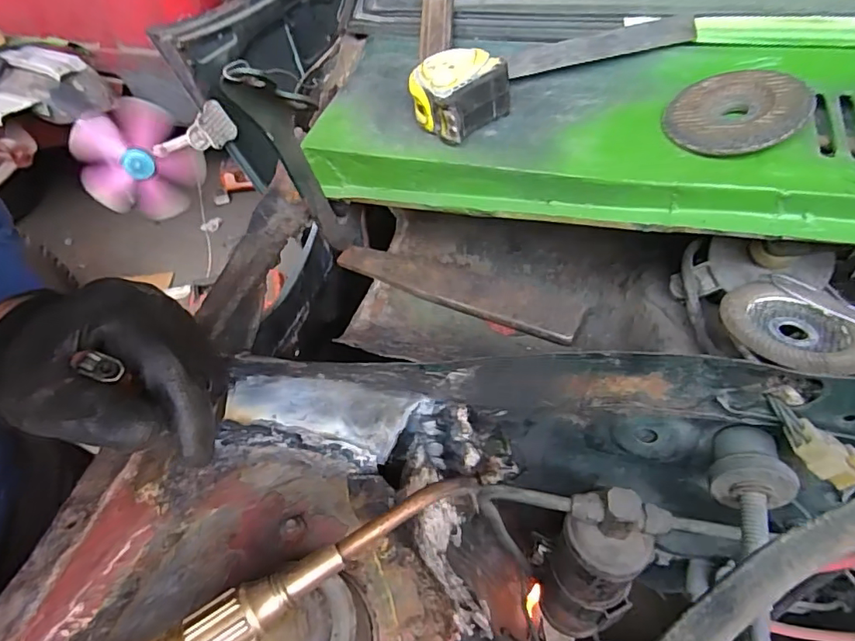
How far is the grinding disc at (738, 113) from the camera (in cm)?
33.5
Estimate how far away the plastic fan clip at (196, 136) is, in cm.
144.0
